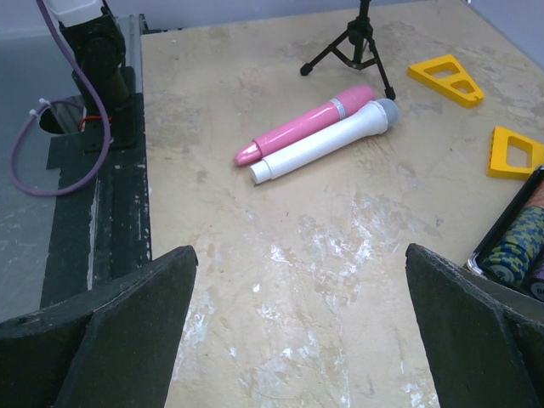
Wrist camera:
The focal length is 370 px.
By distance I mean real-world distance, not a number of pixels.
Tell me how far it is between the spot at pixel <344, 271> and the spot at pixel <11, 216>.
16.0 in or so.
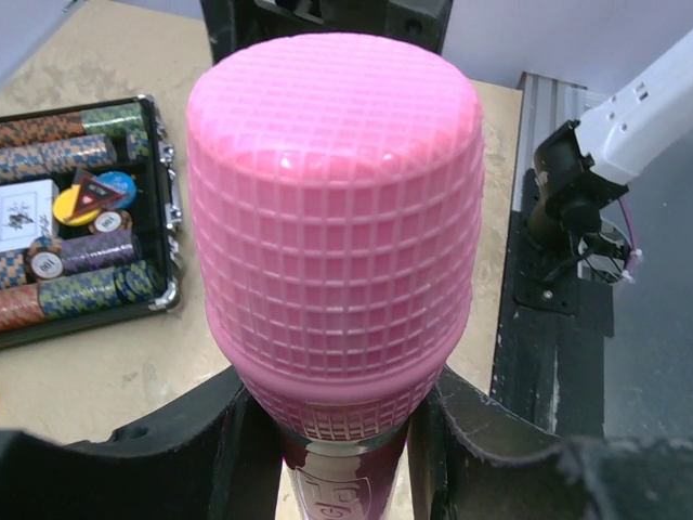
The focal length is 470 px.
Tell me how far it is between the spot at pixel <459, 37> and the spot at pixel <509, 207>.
11.3 in or so.
